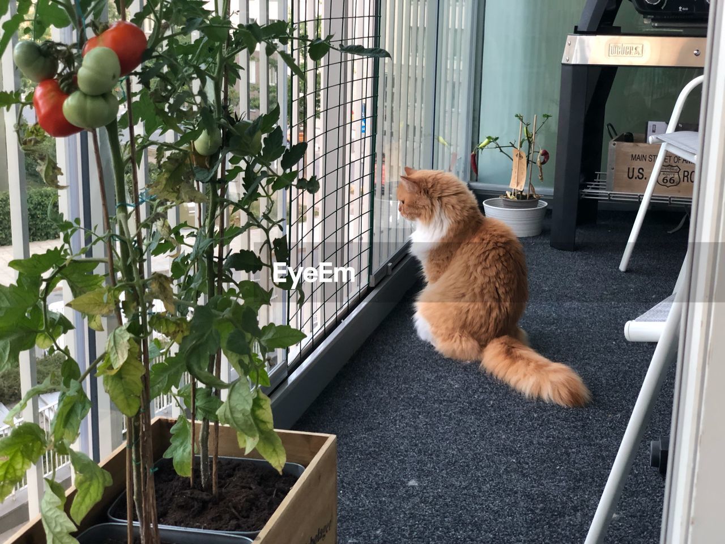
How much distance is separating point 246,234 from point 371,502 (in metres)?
0.64

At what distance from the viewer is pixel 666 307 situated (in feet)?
4.52

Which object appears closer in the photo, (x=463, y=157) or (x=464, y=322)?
(x=464, y=322)

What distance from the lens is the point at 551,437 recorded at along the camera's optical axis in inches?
71.4

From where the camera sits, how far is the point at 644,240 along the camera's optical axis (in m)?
3.53

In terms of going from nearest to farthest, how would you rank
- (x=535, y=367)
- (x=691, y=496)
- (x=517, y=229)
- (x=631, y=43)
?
(x=691, y=496) → (x=535, y=367) → (x=631, y=43) → (x=517, y=229)

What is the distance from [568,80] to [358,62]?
135 centimetres

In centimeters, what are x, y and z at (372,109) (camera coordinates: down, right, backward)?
(-52, 3, -235)

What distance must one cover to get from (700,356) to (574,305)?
7.31 ft

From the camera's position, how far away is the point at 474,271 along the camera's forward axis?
222 centimetres

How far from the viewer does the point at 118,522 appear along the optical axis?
3.06 feet

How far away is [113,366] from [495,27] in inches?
149

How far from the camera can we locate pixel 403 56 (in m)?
2.79

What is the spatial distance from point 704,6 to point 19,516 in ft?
10.6

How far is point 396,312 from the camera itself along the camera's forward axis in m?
2.71

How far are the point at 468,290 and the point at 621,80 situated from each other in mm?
2255

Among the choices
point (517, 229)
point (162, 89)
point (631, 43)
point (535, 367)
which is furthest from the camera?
point (517, 229)

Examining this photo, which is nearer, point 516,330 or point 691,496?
point 691,496

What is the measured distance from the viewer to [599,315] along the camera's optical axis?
264cm

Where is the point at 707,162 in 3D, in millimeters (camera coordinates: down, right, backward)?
(-88, 280, -595)

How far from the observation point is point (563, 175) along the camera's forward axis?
10.9ft

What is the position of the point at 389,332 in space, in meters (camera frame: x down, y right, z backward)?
(0.21, 0.09, -2.52)

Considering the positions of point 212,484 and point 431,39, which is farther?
point 431,39
